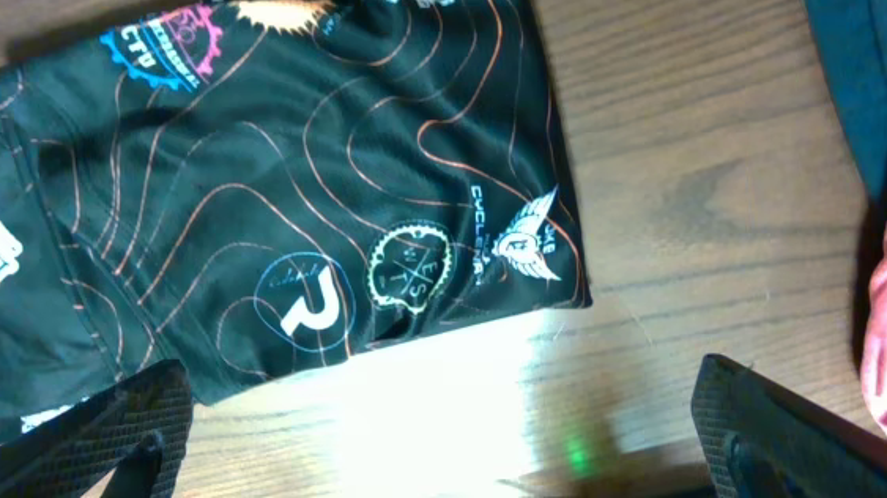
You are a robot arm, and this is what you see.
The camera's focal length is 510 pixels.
Question: How far forward along the gripper's axis does the black jersey sit relative to the gripper's fingertips? Answer in a sentence.
Answer: The black jersey is 4.9 inches ahead.

Question: How far must the arm move sideways so the gripper is aligned with the black jersey? Tell me briefly.
Answer: Estimate: 3.0 inches left.

